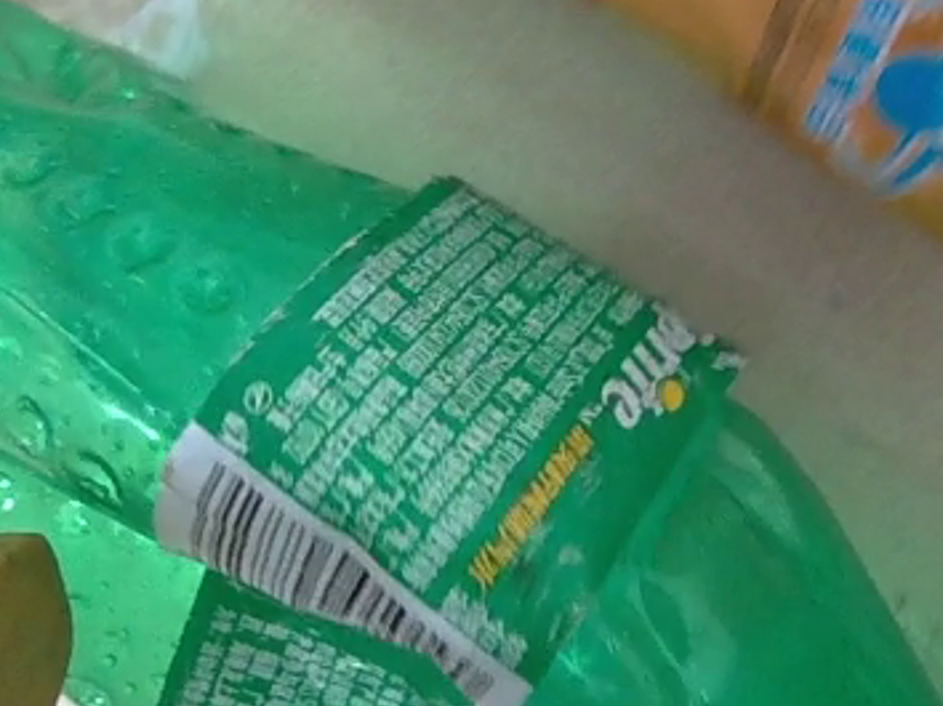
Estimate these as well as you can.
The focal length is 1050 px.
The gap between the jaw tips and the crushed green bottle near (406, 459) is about 3.0 centimeters.
